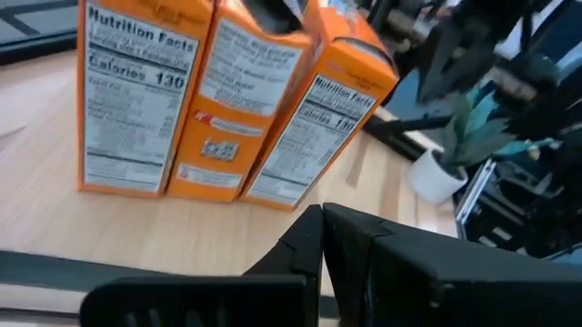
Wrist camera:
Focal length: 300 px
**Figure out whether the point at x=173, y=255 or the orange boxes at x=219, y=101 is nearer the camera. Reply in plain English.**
The orange boxes at x=219, y=101 are nearer.

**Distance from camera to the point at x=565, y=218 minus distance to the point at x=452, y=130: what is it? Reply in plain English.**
By about 92 mm.

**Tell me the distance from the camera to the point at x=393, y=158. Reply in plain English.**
686 mm, roughly.

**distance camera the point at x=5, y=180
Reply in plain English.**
That's 148 mm.

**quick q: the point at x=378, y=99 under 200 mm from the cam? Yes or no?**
Yes.

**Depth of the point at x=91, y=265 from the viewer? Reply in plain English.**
Estimated at 113 mm.

